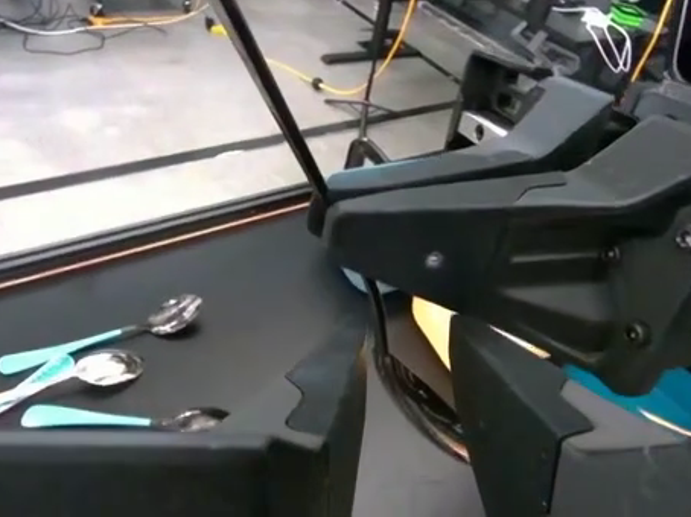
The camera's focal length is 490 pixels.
The light blue handle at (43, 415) should sit in the middle of the final image. Trimming is not allowed, only adding canvas: which side, left or right? left
Sliding the camera sideways to get the light blue handle out of the shot quickest, which way should it move, left or right? right
